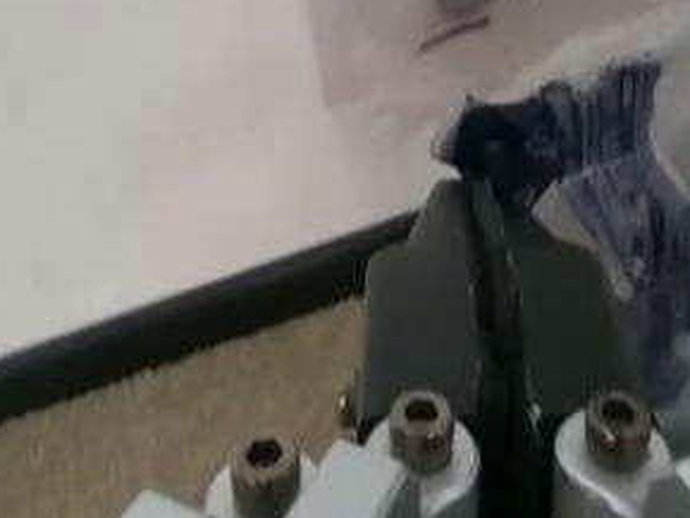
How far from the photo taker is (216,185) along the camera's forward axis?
50.4 cm

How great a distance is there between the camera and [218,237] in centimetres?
53.5

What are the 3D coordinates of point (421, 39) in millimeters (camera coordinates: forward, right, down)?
(377, 39, -81)

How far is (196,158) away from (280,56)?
2.98 inches

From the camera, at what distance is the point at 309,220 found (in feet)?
1.782

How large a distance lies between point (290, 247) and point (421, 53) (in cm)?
20.2

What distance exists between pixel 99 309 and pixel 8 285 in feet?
0.194

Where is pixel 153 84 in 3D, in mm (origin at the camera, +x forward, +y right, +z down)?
(447, -106, -74)

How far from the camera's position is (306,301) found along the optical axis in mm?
588

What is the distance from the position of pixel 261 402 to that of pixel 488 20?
28.1 cm

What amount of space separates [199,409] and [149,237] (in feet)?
0.361

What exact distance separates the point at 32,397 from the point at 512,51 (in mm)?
394

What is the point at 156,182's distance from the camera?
49.2 centimetres

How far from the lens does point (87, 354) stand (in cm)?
56.9

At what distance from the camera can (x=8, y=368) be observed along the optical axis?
56.1 centimetres

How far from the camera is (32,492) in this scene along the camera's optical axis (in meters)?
0.565

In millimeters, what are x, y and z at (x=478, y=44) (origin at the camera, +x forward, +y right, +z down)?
(391, 70, -83)

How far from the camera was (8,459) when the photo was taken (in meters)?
0.579
